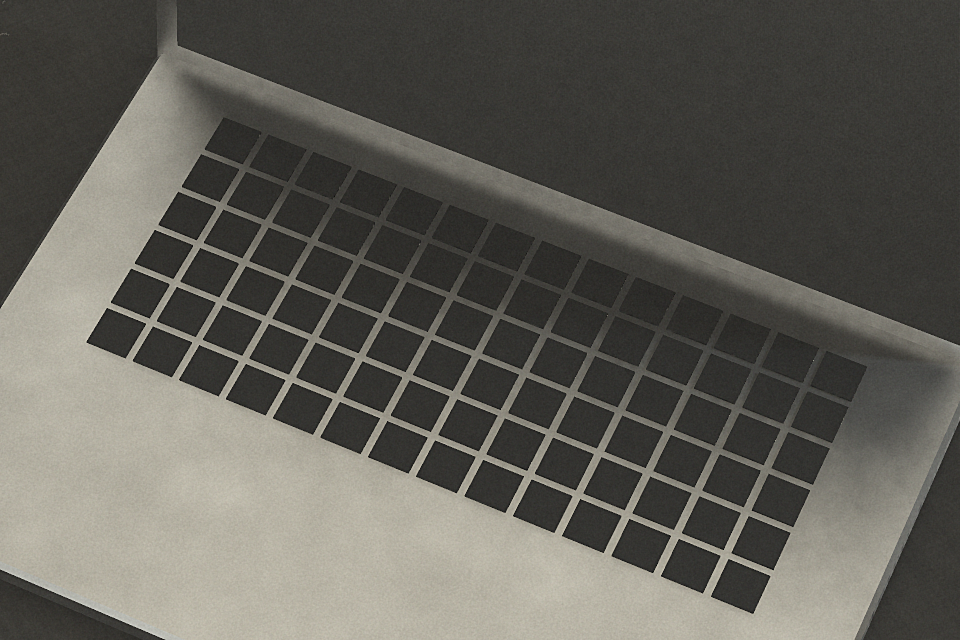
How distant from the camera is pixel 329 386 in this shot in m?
1.216

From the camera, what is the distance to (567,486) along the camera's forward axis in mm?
1196

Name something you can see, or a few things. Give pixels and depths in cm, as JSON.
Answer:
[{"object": "laptop", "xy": [495, 323], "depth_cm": 123.2}]

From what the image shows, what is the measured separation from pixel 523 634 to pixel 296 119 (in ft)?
0.770

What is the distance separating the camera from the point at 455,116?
49.10 inches

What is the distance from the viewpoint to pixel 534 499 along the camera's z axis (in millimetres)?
1192

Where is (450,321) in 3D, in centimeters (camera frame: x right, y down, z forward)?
(-1.1, 0.1, 123.1)

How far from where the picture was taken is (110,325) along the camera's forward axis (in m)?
1.228

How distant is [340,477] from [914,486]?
8.08 inches

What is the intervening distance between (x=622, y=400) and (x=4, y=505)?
0.225 metres

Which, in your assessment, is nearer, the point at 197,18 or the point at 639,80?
the point at 639,80

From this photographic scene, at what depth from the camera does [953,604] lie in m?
1.187

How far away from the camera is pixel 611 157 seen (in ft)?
4.023

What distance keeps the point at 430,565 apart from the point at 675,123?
0.180 metres

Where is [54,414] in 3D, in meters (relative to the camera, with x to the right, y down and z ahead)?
(-0.154, 0.034, 1.209)

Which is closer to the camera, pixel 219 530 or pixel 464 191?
pixel 219 530

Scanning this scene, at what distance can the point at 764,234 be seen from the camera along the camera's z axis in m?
1.221

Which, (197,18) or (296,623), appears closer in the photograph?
(296,623)
